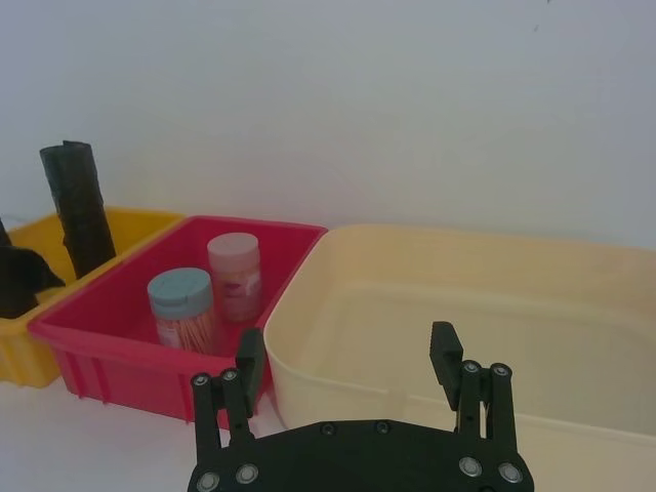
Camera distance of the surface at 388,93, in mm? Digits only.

446

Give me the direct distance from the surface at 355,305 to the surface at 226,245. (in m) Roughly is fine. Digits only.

0.15

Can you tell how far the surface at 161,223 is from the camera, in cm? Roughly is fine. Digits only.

51

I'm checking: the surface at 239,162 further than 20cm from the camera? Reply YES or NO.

YES

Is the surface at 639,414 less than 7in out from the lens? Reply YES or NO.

NO

